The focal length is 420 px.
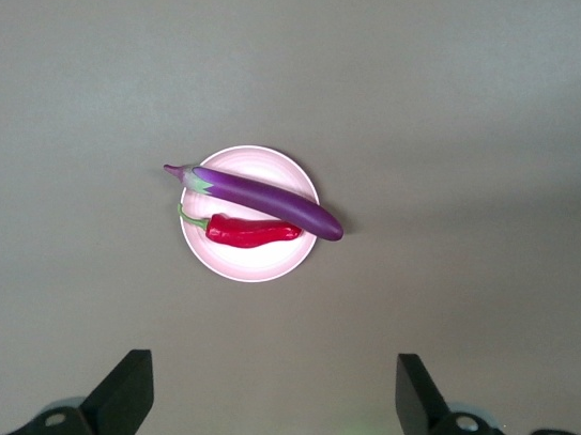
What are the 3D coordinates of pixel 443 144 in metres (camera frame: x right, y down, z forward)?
(0.216, -0.103, 0.580)

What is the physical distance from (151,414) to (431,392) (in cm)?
69.9

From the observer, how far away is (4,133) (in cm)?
59.5

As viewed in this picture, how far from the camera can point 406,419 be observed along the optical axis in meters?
0.134

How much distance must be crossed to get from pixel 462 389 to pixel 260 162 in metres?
0.491

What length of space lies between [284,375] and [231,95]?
443mm

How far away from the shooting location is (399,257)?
0.620m

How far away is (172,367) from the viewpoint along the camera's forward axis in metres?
0.675

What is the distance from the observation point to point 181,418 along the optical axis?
69.8 centimetres

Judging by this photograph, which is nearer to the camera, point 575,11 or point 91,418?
point 91,418

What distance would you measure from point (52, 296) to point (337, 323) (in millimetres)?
447

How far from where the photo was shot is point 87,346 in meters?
0.671

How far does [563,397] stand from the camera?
0.662 m

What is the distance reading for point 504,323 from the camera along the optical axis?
2.093 ft

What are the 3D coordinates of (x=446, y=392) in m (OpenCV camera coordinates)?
(0.257, 0.289, 0.669)

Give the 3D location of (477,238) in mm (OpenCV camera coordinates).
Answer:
(279, 32, 609)

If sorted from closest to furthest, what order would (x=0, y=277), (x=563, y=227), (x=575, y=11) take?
(x=575, y=11)
(x=563, y=227)
(x=0, y=277)

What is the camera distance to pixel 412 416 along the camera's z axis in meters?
0.126

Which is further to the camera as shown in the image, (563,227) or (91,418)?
(563,227)

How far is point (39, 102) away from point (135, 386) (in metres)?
0.580

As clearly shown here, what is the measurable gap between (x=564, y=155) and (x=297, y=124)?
382 millimetres

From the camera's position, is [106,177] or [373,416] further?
[373,416]

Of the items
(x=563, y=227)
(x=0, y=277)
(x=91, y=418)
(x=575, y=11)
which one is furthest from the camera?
(x=0, y=277)
